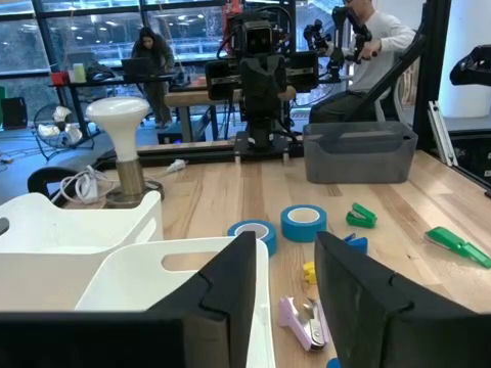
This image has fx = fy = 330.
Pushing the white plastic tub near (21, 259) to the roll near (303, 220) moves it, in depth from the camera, farther
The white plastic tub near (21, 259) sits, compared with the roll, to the left in the photo.
